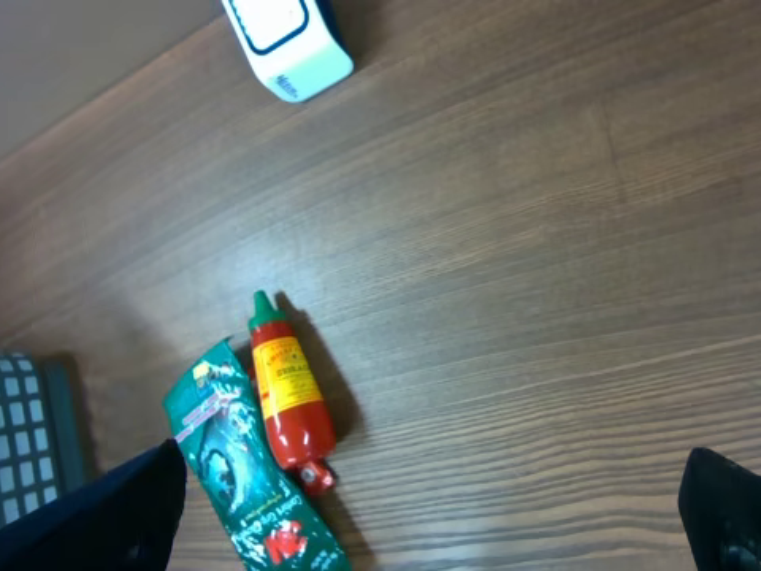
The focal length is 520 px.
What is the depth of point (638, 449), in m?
0.42
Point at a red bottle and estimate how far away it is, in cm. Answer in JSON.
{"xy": [295, 413], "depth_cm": 48.1}
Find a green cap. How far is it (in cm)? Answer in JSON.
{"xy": [267, 314], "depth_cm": 52.6}
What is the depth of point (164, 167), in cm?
63.7
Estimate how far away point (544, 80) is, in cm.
46.3
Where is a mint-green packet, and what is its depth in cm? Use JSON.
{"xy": [281, 536], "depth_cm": 52.1}
